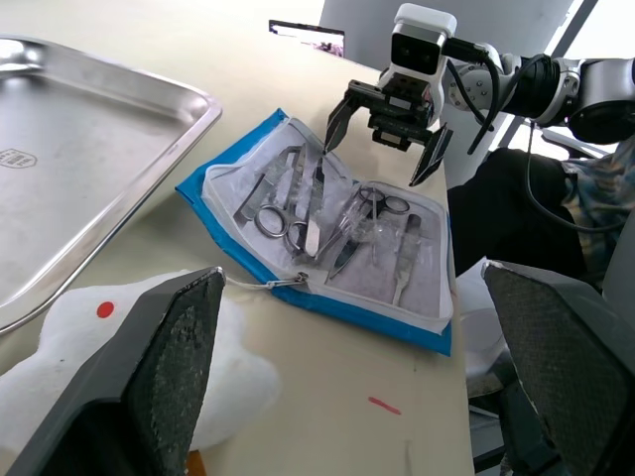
Query: What depth would a depth sensor at the camera report for pixel 54,102? (in mm)
Result: 337 mm
Query: What depth would a depth sensor at the camera report for pixel 382,445? (in mm)
Result: 176 mm
Query: What depth would a depth sensor at the camera report for pixel 509,294? (in mm)
Result: 92 mm
